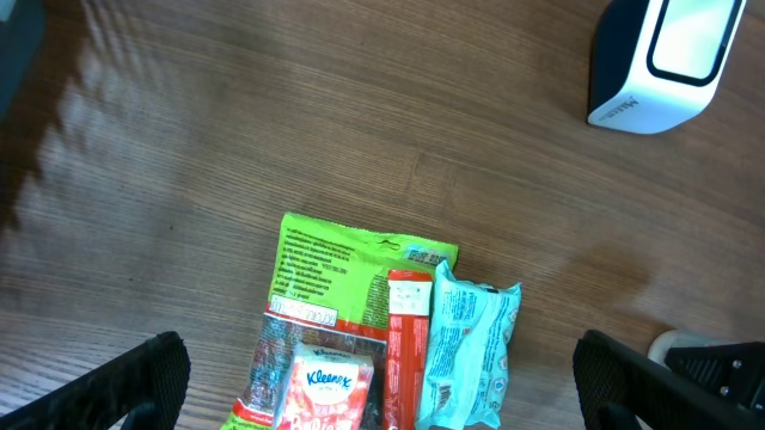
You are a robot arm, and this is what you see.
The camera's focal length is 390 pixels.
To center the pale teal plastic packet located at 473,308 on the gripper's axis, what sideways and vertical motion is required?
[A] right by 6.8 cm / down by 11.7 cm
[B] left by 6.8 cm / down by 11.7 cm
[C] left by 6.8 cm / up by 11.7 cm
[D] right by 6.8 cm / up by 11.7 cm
A

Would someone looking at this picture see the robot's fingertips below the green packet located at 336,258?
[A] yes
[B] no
A

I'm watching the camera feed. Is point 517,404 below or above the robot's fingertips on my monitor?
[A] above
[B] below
B

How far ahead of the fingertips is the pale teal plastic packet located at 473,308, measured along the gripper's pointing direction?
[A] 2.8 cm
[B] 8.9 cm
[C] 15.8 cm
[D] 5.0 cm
C

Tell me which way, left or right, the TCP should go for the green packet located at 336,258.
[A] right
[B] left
B

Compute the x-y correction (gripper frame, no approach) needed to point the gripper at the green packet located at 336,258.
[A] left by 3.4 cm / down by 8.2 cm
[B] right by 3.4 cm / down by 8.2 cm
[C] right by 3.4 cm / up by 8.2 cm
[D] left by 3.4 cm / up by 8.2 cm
A

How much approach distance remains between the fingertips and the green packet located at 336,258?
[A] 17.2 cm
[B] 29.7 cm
A

